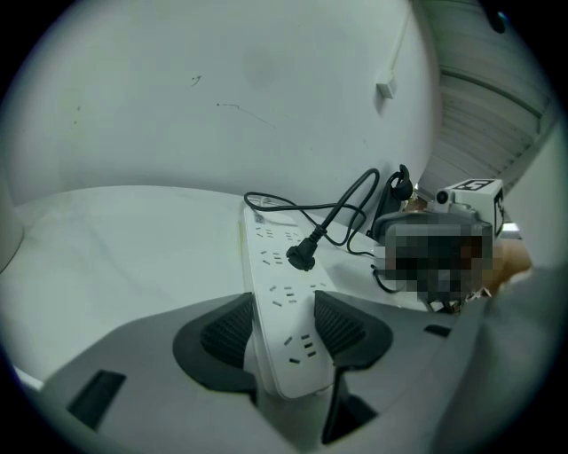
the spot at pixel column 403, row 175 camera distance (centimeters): 56.8
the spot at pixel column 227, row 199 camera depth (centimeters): 27.6
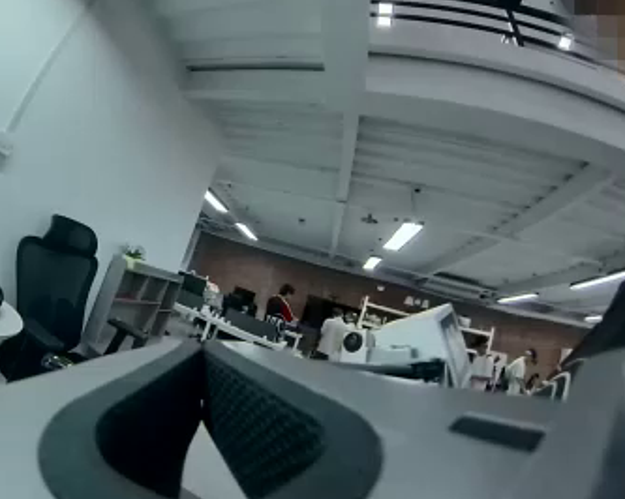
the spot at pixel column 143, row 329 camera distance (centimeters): 199.9
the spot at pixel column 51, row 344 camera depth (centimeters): 70.3
